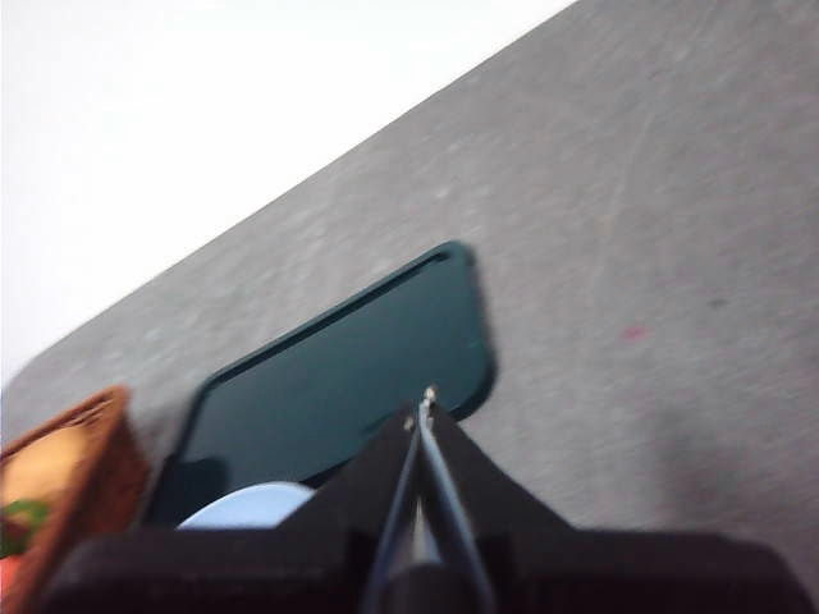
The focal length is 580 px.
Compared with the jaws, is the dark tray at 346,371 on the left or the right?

Left.

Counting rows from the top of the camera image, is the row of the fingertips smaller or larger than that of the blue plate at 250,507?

Smaller.

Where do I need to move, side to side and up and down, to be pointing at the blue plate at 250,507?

Left: 0.088 meters and down: 0.134 meters.

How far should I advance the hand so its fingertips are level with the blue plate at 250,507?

Approx. 0.138 meters.

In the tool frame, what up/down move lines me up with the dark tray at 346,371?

Down: 0.104 meters.

